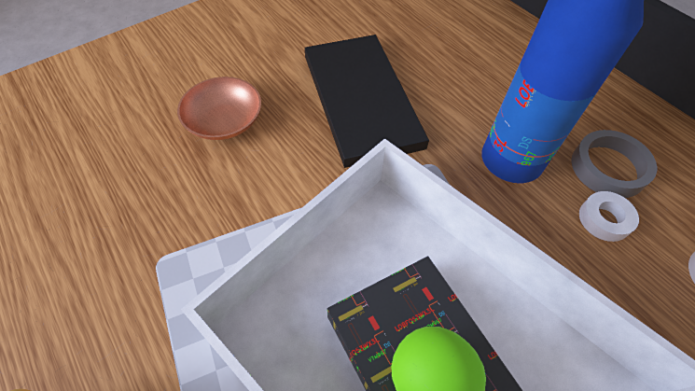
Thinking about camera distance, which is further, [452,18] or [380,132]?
[452,18]

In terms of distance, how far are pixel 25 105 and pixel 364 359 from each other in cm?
63.8

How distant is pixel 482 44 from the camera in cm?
75.4

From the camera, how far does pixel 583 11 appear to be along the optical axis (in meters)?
0.399

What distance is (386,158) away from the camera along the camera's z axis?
21.42 inches

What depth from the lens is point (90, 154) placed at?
0.611 metres

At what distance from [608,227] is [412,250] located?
0.243m

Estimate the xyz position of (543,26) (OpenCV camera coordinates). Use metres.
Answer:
(0.195, -0.168, 0.437)

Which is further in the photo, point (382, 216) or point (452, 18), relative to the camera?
point (452, 18)

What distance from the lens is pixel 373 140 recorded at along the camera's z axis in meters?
0.605

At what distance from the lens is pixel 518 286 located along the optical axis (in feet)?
1.679

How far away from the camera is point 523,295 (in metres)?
0.506

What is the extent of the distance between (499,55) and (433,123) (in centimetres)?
20.1

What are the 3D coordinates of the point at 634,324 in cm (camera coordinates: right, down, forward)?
(27.3, 12.2, 41.7)

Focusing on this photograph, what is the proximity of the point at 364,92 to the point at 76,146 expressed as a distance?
1.402 ft

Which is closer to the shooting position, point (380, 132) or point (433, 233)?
point (433, 233)

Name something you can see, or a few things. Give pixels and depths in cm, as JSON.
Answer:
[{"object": "book", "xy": [405, 311], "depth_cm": 45.8}, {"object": "box", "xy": [363, 98], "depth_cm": 64.9}]

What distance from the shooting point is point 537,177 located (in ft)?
1.973
